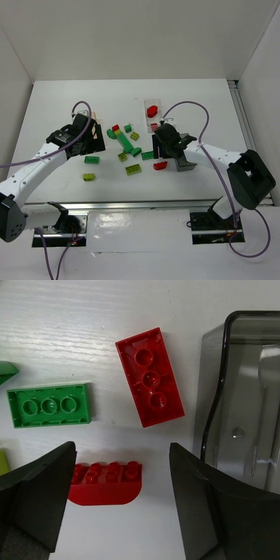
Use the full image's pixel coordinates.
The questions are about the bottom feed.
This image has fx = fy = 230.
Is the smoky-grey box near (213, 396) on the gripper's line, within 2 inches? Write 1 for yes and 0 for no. 0
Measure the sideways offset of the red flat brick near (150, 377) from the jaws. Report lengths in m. I'd say 0.020 meters right.
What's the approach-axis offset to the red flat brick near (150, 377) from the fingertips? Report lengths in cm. The red flat brick near (150, 377): 4.7 centimeters.
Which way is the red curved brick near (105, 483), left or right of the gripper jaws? Left.
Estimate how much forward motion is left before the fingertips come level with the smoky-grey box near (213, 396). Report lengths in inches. 2.0 inches.
